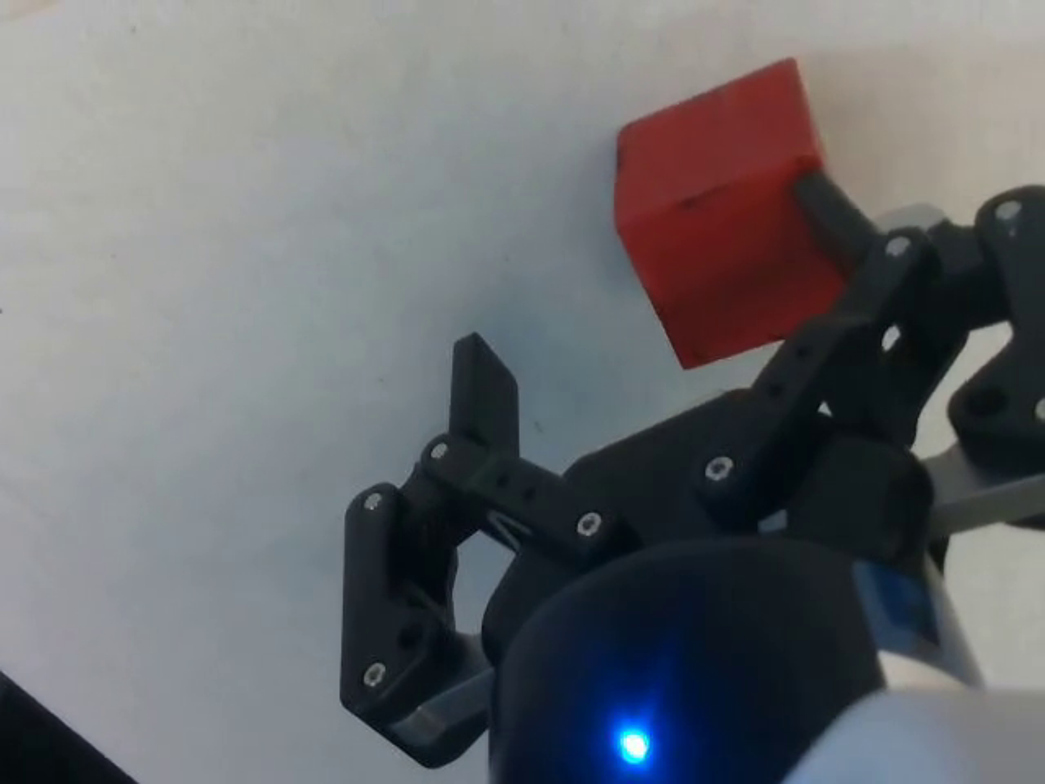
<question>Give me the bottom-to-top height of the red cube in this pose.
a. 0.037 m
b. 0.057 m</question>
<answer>b. 0.057 m</answer>
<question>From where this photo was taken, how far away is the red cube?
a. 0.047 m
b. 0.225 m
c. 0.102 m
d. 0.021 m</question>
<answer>b. 0.225 m</answer>
